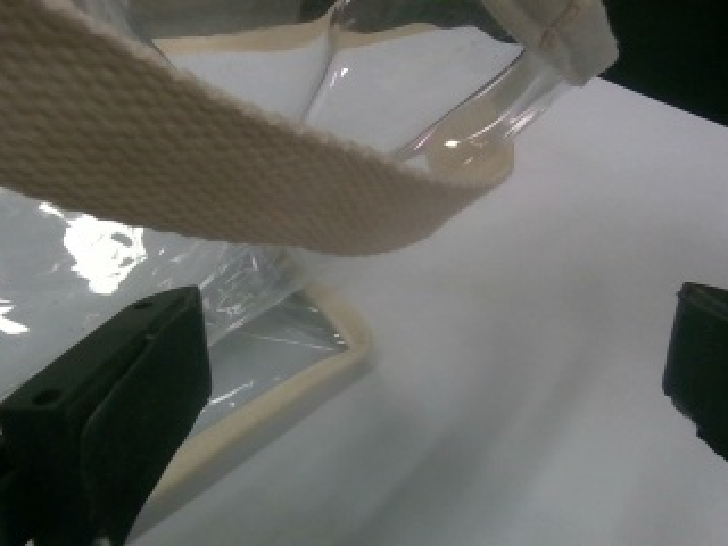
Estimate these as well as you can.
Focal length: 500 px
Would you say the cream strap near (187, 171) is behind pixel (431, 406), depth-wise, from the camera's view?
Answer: Nope
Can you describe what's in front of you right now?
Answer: A clear plastic item with beige edging, which looks like a transparent bag, is lying on a plain white surface. A woven beige strap loops across the upper part of the view. Two dark gripper fingers show at the left and right edges, with open space between them.
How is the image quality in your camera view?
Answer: The view is rather dim and a little soft, with bright glare on the shiny plastic.
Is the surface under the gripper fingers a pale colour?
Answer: Yes, it's whitish.
